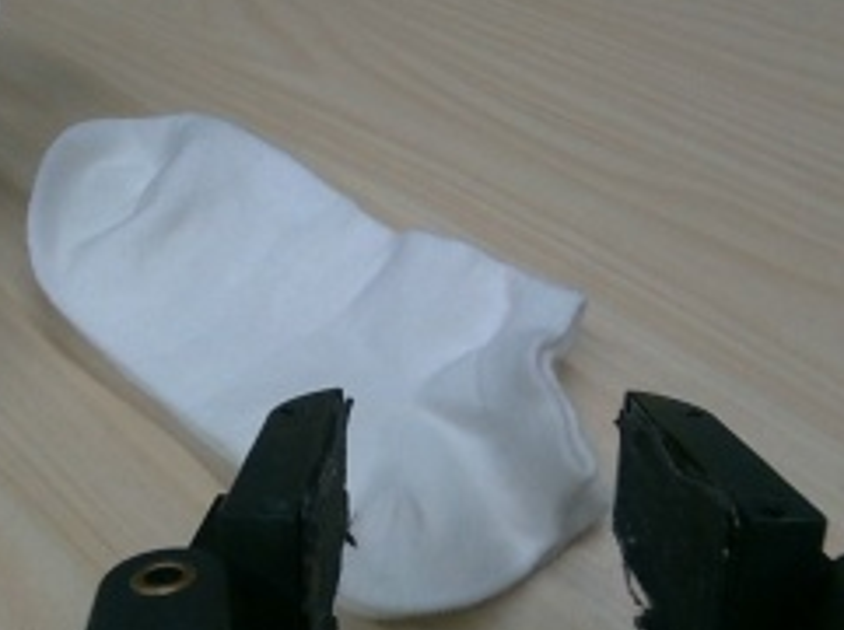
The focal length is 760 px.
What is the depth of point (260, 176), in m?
0.227
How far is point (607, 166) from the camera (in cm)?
23.9
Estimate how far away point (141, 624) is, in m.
0.062
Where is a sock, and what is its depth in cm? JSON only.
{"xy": [253, 299], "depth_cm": 20.8}
